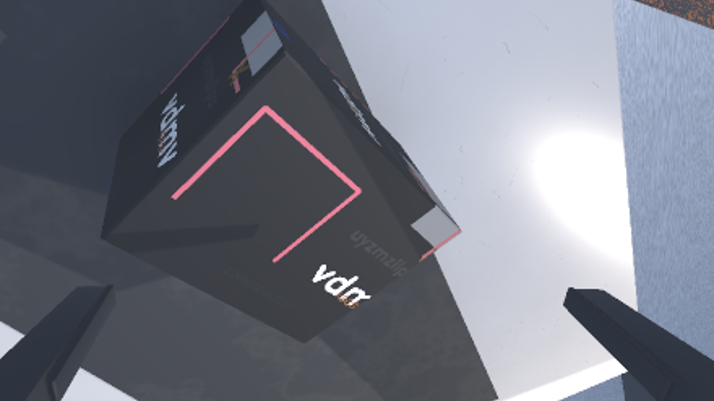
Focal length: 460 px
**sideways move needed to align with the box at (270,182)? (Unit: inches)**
left by 0.7

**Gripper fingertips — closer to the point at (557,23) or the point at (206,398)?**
point at (557,23)

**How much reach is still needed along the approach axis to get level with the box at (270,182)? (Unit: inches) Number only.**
1.6

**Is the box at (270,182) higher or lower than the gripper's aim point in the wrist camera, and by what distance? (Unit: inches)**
up by 0.6

